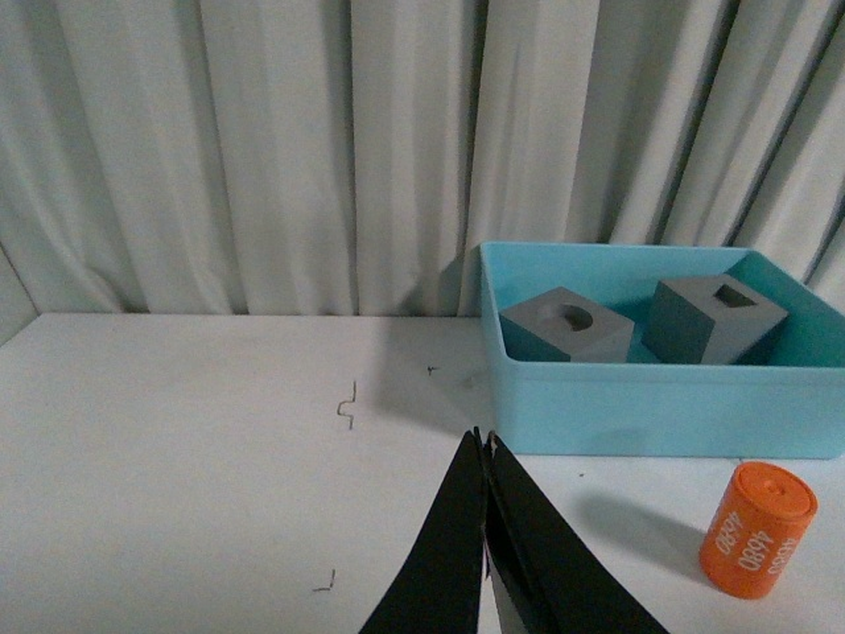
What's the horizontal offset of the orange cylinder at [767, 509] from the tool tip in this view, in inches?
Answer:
right 7.7
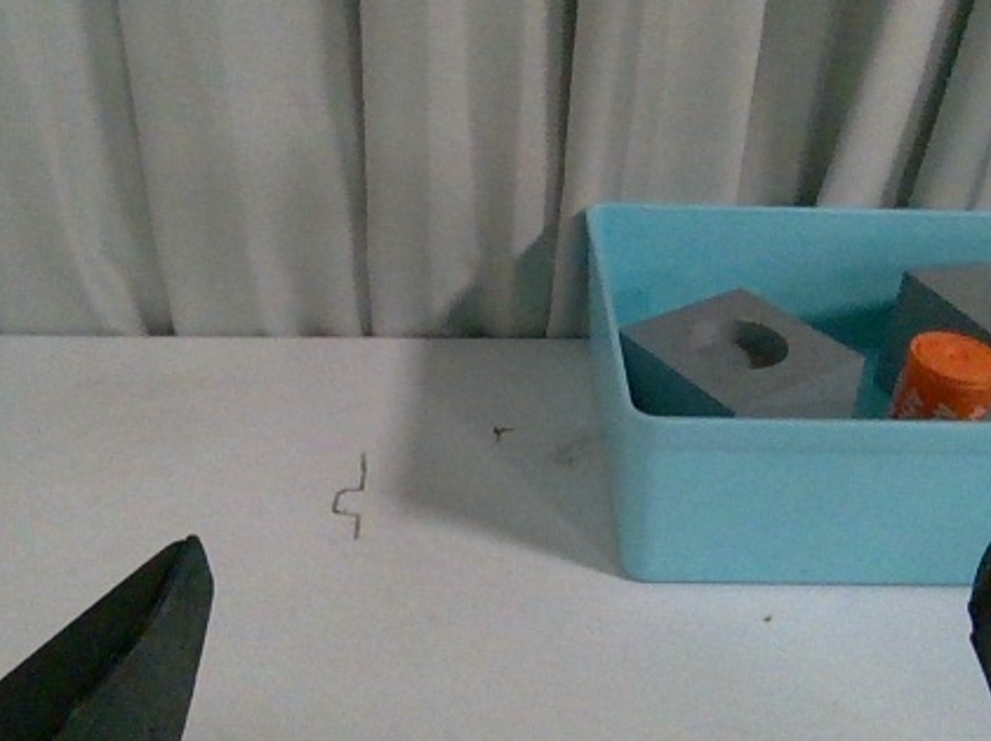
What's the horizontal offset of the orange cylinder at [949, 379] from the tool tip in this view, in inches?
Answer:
right 8.7
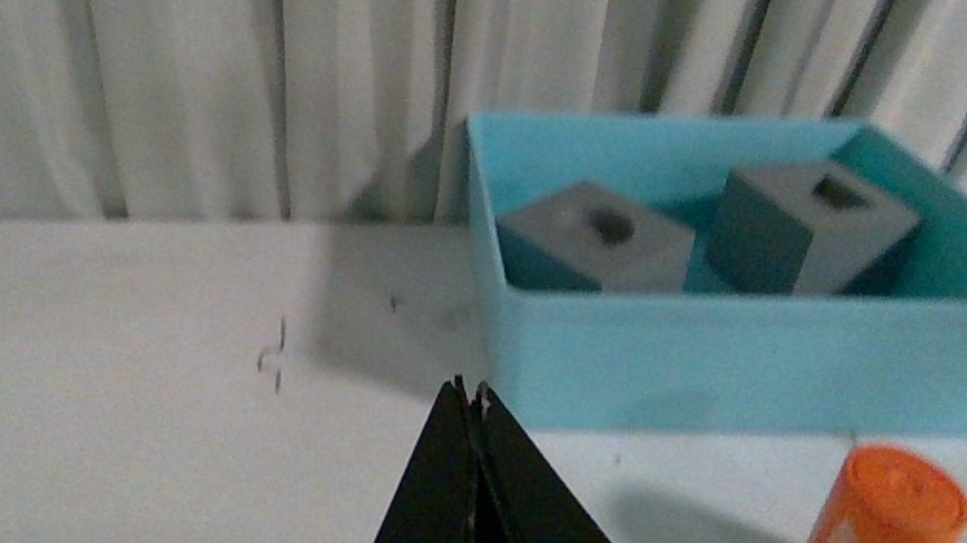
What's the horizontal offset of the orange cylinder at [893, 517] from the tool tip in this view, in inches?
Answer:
right 7.7
